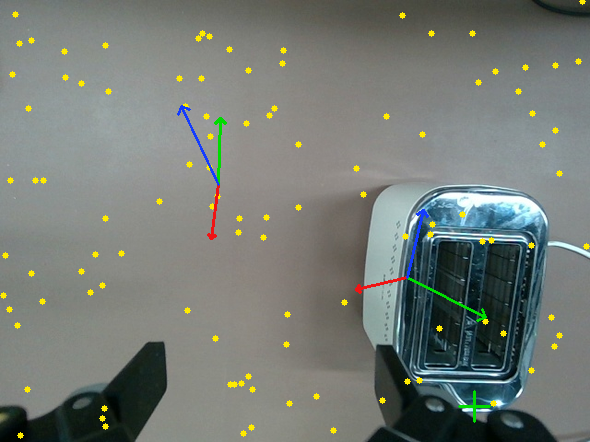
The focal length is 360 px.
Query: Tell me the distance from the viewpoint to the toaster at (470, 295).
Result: Close to 0.375 m.
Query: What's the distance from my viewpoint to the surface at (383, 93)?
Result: Roughly 0.518 m.
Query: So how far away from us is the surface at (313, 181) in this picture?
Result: It's roughly 0.531 m from the lens.
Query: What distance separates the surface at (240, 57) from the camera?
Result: Somewhere near 0.504 m.
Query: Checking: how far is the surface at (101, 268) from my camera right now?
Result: That's 0.534 m.
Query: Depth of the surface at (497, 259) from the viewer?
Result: 0.391 m, roughly.
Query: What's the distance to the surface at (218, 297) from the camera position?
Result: About 0.548 m.
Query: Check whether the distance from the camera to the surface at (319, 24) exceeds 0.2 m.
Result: yes
